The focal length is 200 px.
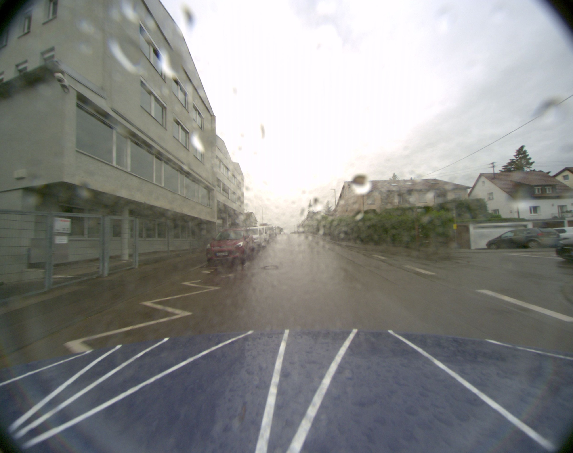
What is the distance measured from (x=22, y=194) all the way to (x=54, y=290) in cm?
494

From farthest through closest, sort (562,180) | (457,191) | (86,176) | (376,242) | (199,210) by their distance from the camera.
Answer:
(562,180), (457,191), (199,210), (376,242), (86,176)

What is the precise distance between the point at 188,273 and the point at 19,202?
6.53m

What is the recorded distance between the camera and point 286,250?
1444 centimetres

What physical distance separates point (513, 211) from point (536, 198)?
3.49 metres

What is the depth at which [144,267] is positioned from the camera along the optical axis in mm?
9283

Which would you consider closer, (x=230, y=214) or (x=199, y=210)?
(x=199, y=210)

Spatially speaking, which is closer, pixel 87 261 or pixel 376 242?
pixel 87 261

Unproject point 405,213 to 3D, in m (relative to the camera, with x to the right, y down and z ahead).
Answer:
(13.24, -1.72, 22.66)

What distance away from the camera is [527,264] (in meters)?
7.95

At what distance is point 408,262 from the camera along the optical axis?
1399 cm

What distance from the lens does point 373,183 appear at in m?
33.4

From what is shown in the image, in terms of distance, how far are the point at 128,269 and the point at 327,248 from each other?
12.4 meters

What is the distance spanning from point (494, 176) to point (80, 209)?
161ft

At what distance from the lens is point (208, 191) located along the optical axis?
69.5 ft

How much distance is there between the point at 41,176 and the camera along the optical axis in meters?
7.06

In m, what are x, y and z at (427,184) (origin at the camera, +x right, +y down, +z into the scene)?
(22.01, -6.94, 31.59)

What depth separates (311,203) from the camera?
2726 inches

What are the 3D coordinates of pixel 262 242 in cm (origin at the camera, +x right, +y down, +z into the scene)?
(-202, 111, 1604)

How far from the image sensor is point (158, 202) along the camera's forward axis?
1263 cm

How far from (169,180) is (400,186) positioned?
30.4 metres

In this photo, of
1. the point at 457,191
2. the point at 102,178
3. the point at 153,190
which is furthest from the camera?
the point at 457,191

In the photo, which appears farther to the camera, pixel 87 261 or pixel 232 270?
pixel 87 261
